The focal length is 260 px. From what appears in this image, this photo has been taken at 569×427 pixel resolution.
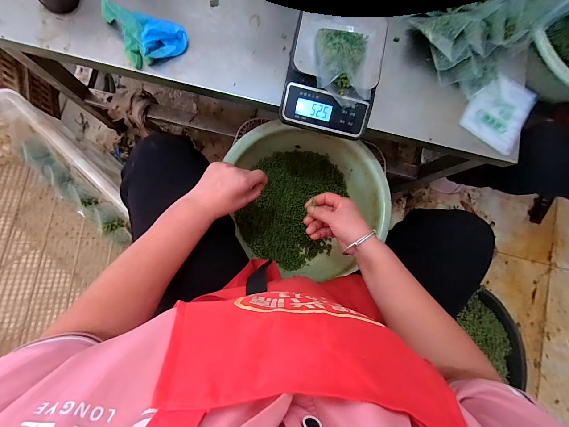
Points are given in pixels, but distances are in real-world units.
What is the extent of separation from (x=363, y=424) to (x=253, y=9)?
0.60m

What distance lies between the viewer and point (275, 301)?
0.922 ft

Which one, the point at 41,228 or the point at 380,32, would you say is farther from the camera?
the point at 41,228

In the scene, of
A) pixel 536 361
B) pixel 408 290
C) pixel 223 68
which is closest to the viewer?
pixel 408 290

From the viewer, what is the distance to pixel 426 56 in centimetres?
49.7

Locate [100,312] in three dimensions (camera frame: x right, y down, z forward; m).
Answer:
(-0.197, 0.106, 0.276)

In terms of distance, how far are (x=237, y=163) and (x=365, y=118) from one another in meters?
0.29

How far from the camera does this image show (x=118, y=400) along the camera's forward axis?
0.506ft

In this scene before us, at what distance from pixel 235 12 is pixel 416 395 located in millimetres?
593

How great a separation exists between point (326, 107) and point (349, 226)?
0.679 ft

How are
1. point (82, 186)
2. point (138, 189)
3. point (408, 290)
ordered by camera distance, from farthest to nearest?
point (82, 186) → point (138, 189) → point (408, 290)

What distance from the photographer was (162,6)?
18.19 inches

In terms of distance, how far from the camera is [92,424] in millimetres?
142

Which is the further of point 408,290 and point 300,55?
point 300,55

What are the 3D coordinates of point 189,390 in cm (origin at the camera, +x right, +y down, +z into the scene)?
(-6.0, 11.1, 16.2)

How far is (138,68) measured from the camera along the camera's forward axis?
433 millimetres

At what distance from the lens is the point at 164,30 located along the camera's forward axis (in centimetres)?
41.9

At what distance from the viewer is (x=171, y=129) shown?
0.86 m

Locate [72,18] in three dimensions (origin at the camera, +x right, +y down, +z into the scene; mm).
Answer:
(-354, -327, 433)

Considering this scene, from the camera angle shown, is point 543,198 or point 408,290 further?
point 543,198

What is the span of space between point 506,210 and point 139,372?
1.25m

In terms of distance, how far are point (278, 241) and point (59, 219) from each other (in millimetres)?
503

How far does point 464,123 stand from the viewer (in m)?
0.49
